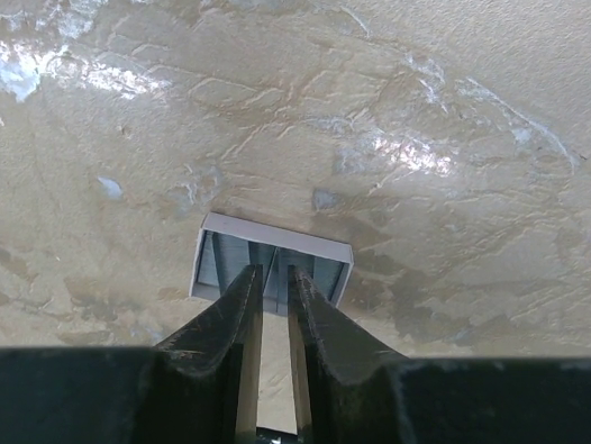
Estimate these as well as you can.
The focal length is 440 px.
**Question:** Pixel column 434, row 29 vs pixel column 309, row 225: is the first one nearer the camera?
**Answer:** yep

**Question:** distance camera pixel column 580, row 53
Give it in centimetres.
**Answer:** 13.3

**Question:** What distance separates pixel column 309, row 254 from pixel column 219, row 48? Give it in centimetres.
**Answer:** 7.3

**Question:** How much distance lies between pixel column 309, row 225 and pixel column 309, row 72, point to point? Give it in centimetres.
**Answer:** 5.3

